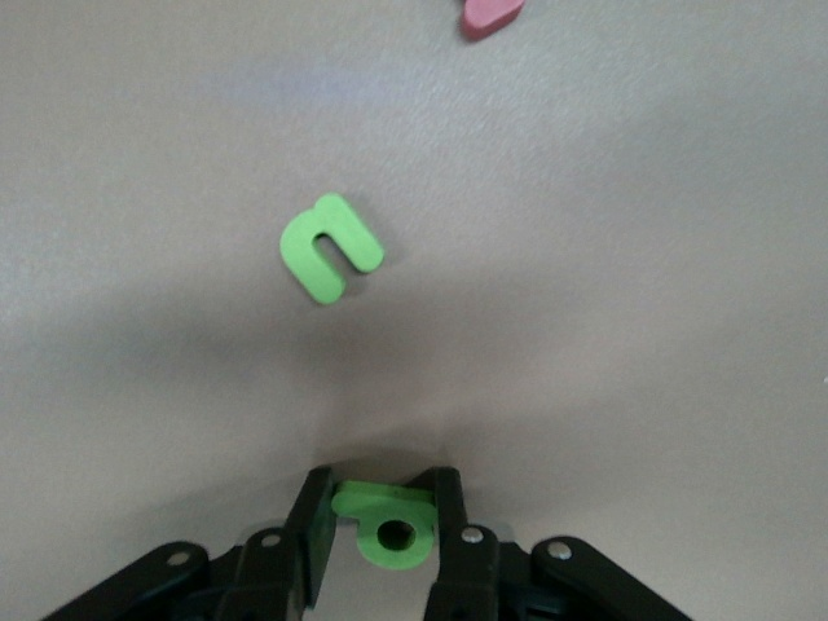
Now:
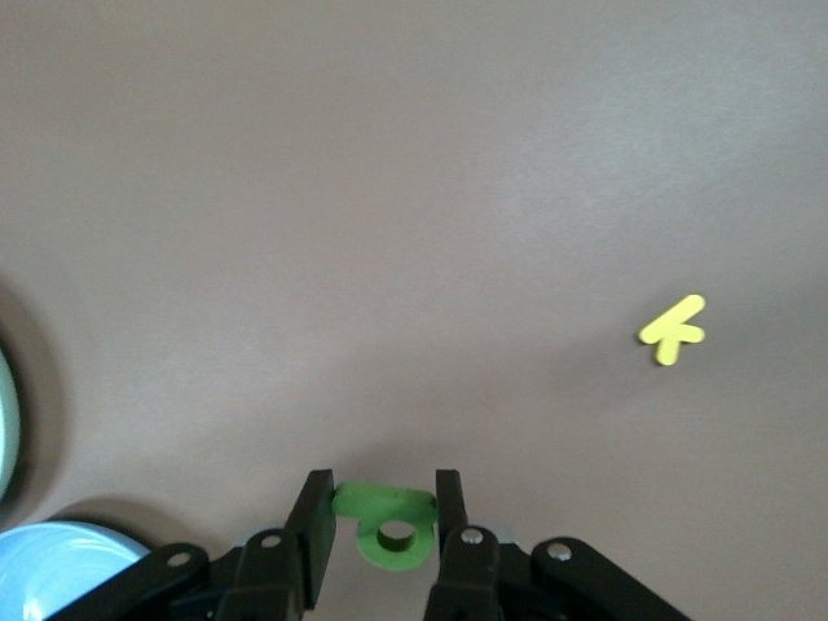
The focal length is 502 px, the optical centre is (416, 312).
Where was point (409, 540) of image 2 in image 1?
moved
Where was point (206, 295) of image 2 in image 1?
out of view
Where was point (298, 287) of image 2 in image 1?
out of view
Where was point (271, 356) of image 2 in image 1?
out of view
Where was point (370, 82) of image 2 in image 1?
out of view
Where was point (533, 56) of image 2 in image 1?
out of view
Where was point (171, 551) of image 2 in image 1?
on the gripper
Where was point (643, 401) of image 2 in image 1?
out of view
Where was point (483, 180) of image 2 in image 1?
out of view
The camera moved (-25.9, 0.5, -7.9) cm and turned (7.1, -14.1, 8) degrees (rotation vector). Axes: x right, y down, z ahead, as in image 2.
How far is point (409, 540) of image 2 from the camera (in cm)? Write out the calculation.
Same point in image 1: it moved, so can't triangulate
Depth ≈ 15.5 cm
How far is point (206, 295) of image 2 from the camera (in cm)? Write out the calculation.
Same point in image 1: out of view, so can't triangulate
Depth ≈ 30.0 cm
